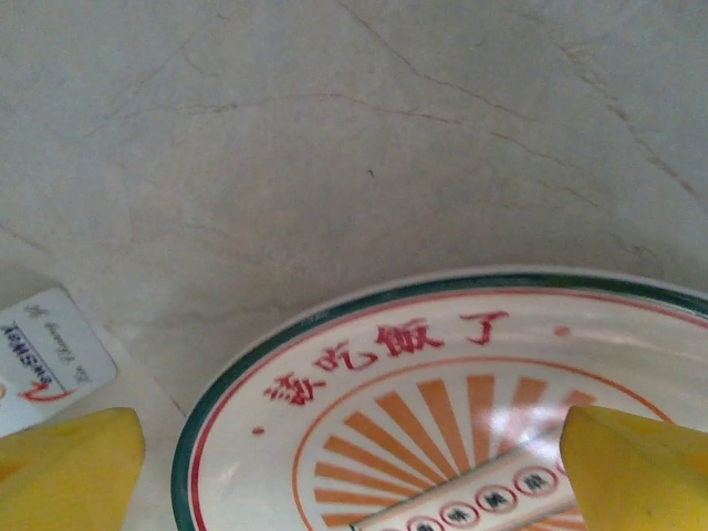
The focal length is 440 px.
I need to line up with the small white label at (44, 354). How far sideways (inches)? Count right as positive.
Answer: -3.3
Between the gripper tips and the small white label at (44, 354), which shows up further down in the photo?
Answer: the gripper tips
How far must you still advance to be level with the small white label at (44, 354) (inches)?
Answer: 1.1
